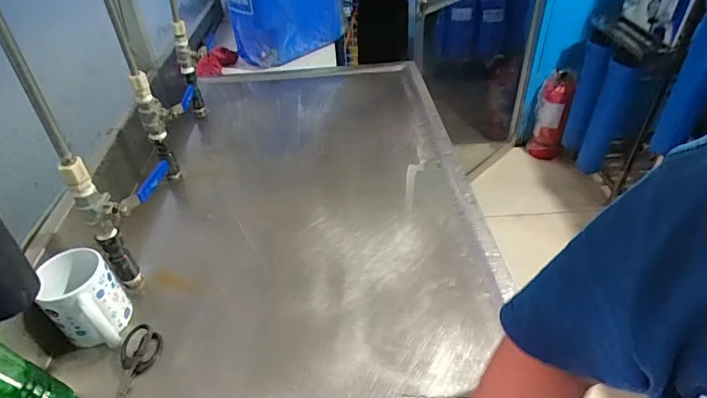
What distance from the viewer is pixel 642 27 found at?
1.66 metres

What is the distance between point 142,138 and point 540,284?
752mm

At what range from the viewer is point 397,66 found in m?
1.16

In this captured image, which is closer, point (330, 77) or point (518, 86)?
point (330, 77)

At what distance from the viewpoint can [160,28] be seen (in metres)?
1.12

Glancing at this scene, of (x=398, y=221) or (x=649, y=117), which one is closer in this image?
(x=398, y=221)

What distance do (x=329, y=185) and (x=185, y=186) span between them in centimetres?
27.9

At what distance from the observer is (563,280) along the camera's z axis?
0.29 meters

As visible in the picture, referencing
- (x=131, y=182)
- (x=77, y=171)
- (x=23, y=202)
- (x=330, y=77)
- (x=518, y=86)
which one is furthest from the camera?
(x=518, y=86)

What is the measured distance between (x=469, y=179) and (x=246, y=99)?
1.24 metres

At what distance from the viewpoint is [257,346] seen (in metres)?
0.54

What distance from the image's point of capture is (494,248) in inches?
25.27

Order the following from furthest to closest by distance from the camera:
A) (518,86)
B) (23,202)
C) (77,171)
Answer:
(518,86), (23,202), (77,171)

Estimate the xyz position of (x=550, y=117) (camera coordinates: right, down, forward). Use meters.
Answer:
(0.986, -0.407, 2.182)

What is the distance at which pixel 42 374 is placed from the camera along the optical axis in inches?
17.69

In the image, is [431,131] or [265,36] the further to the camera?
[265,36]

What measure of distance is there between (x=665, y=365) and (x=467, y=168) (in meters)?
1.96

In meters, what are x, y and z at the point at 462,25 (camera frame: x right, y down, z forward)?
(0.669, -1.067, 2.681)

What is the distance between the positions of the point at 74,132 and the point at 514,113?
2139 mm

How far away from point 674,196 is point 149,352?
1.837 feet

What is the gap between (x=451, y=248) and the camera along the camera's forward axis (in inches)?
25.83

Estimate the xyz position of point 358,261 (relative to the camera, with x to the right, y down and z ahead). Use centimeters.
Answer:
(0.7, 9.4, 64.7)

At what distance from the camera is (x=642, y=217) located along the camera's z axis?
0.750ft
